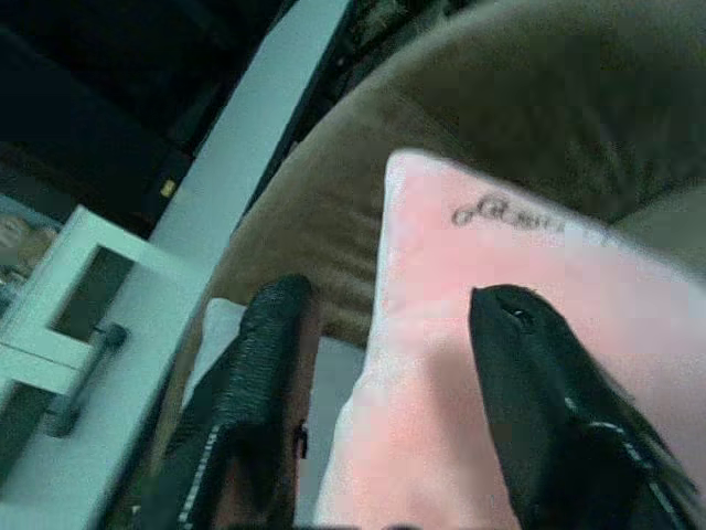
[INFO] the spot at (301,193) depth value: 20.6 in.
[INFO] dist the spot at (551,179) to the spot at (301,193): 11.0 in.
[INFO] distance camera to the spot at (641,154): 18.6 in.
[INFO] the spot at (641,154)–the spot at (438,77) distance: 8.9 in.
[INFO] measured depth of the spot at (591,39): 16.6 in.
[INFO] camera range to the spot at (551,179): 19.8 in.
